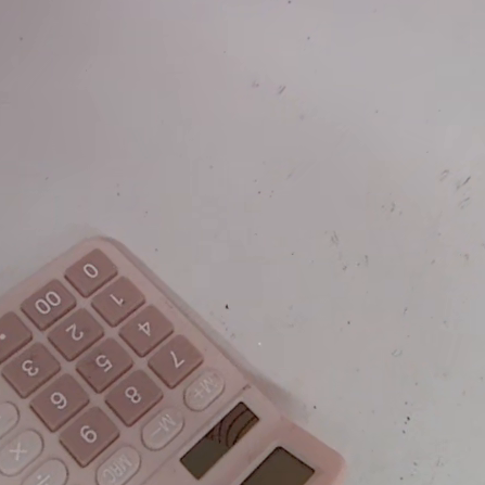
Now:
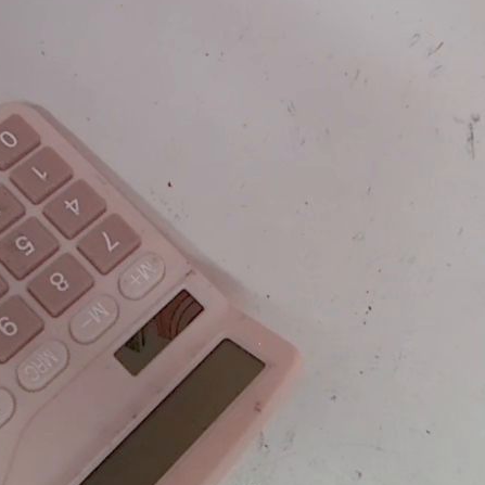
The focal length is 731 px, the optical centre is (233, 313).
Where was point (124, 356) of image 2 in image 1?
[188, 462]
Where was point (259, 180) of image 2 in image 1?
[306, 302]
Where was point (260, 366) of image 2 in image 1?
[310, 472]
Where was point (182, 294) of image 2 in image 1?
[240, 406]
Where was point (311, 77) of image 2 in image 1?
[352, 210]
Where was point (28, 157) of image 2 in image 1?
[107, 286]
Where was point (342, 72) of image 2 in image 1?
[379, 205]
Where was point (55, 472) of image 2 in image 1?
out of view
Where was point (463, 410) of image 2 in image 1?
out of view
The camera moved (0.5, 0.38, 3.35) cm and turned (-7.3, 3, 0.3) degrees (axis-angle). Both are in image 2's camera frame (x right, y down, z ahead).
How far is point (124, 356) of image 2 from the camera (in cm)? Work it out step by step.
Same point in image 1: (188, 462)
Lens distortion: small, but non-square pixels can throw off triangulation
Estimated depth ≈ 23.4 cm
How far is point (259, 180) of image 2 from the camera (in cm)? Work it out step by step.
Same point in image 1: (306, 302)
Lens distortion: small, but non-square pixels can throw off triangulation
Estimated depth ≈ 29.9 cm
